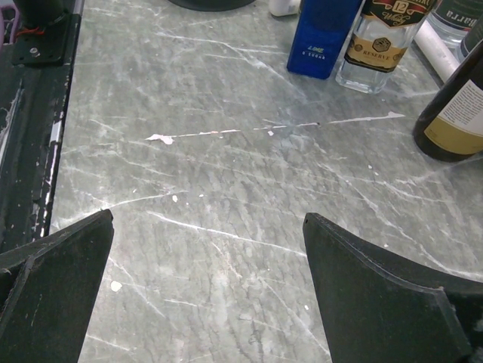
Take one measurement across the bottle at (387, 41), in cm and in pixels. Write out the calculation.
Real size ≈ 6.4 cm
Endpoints: (358, 23), (405, 52)
Size in pixels = √((405 - 358)² + (52 - 23)²) = 55 px
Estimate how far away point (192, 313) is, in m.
0.303
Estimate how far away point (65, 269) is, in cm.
10.5
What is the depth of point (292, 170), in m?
0.378
